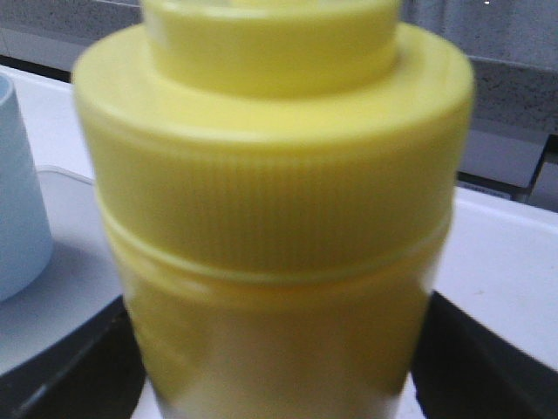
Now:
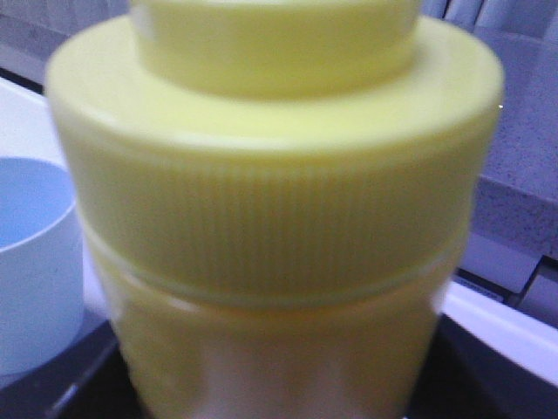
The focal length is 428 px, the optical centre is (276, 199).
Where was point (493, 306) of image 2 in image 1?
[500, 204]
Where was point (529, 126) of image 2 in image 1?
[519, 15]
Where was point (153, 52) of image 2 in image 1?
moved
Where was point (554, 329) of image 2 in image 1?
out of view
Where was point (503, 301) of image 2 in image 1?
[511, 198]
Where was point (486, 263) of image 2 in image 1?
[488, 159]
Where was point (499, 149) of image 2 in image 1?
[489, 35]
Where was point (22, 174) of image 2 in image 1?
out of view
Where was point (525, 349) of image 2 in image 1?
[539, 239]
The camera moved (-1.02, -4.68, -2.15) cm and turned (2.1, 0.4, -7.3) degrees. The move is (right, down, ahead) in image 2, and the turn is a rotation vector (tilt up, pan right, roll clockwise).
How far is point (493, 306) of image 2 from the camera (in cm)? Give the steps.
Same point in image 1: (500, 204)
Lens distortion: small
Without the rotation = (500, 204) rotated by (-2.1, -0.4, 7.3) degrees = (493, 248)
Shift in y = 248 - 306 = -58 px
Pixels from centre = 248 - 199 = 49 px
Depth = (focal length * move down - pixels from centre * move ahead) / shift = (428 * (-4.68) - 49 * (-2.15)) / (-58) = (-2003.04 - (-105.35)) / (-58) = -1897.69 / (-58) = 32.7 cm
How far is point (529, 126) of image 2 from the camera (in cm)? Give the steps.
Same point in image 1: (519, 15)
Lens distortion: small
Without the rotation = (519, 15) rotated by (-2.1, -0.4, 7.3) degrees = (532, 65)
Shift in y = 65 - 126 = -61 px
Pixels from centre = 65 - 199 = -134 px
Depth = (focal length * move down - pixels from centre * move ahead) / shift = (428 * (-4.68) - (-134) * (-2.15)) / (-61) = (-2003.04 - 288.1) / (-61) = -2291.14 / (-61) = 37.6 cm
